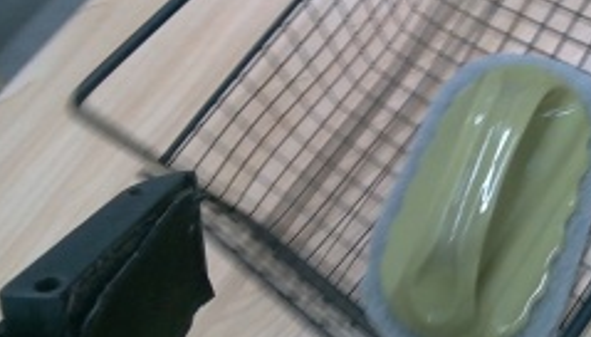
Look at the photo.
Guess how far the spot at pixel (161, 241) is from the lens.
81 millimetres.
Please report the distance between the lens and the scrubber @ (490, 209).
186 millimetres.
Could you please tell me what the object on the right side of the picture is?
It is a scrubber with a green plastic handle and a greyish-blue pad.
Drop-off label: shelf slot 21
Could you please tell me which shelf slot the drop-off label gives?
The label gives shelf slot 21.
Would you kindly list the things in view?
Wire basket, green scrubber, wooden surface, black gripper finger
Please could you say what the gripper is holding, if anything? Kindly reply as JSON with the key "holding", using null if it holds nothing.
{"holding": null}
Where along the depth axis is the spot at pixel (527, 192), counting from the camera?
190 millimetres.
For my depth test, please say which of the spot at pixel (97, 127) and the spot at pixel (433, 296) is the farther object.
The spot at pixel (97, 127).
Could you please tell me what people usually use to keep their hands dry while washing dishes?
Rubber gloves
